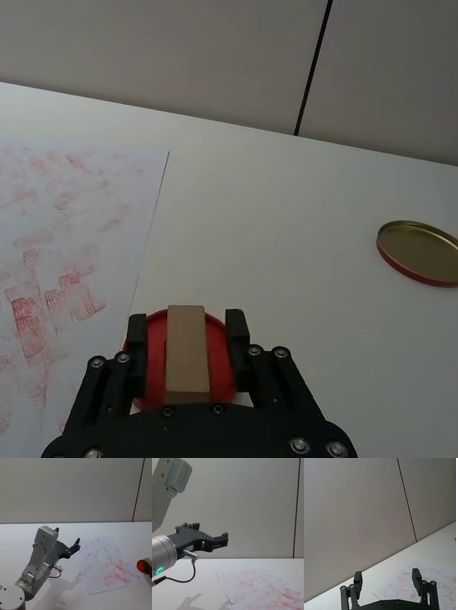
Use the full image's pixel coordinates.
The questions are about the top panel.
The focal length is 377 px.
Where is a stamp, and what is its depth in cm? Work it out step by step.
Position in the image: (186, 354)
Endpoints: (166, 354), (207, 354)
Size in the image = 207 - 166 = 41 px
Physical size ≈ 1.6 cm
Distance from the camera = focal length × physical size / size in the image = 377 × 1.6 / 41 = 14.7 cm
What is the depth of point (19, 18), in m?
0.45
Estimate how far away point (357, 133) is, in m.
0.43
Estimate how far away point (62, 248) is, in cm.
26.6
